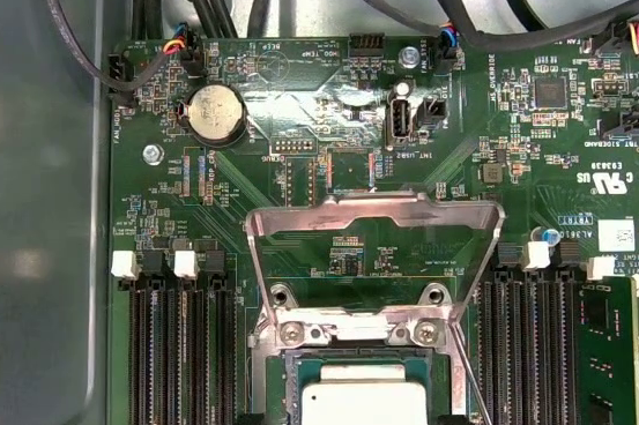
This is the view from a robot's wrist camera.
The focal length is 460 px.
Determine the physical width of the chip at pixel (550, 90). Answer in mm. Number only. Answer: 12
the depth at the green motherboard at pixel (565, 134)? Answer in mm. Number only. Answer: 167
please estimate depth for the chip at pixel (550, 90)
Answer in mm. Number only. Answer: 167
